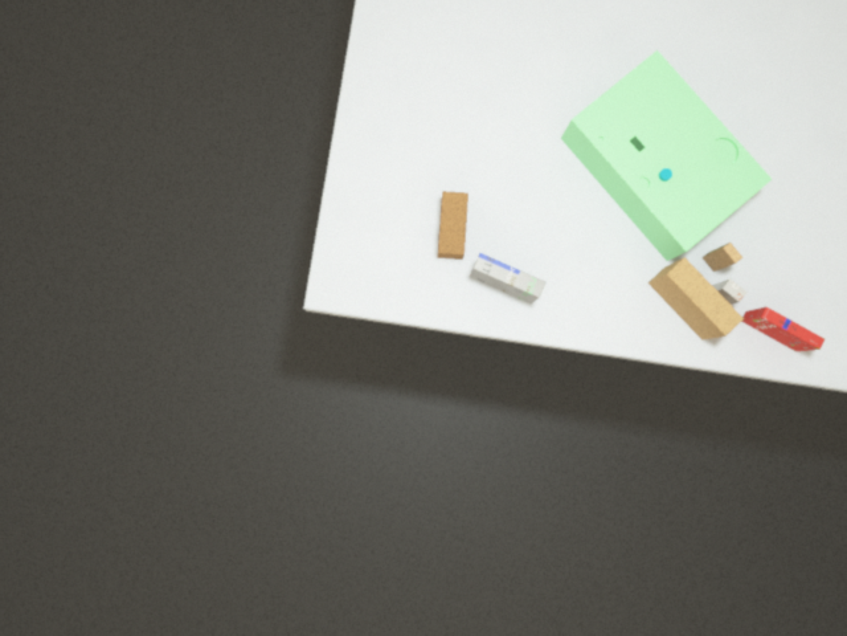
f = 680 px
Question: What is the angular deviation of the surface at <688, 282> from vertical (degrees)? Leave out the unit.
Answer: 89

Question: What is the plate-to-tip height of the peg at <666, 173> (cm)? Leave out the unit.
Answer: 0.7

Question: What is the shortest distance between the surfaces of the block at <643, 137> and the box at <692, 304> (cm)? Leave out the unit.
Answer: 0.9

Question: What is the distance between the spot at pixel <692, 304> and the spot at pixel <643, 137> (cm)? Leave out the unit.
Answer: 21.7

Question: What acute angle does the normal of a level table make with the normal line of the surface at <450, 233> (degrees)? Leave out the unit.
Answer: 0

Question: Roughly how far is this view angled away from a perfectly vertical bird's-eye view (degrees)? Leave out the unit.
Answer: 6

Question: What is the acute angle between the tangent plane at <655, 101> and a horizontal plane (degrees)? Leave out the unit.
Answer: 0

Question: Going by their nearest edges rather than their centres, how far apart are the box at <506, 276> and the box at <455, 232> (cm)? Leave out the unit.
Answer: 1.6

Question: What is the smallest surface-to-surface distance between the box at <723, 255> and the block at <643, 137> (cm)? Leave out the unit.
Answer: 2.6

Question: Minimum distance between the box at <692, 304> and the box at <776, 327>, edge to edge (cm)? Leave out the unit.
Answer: 2.9

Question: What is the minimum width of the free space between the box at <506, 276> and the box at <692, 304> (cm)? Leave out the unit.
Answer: 14.6

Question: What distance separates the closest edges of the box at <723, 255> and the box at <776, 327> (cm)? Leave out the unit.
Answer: 6.6

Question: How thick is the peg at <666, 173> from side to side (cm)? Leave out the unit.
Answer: 1.5

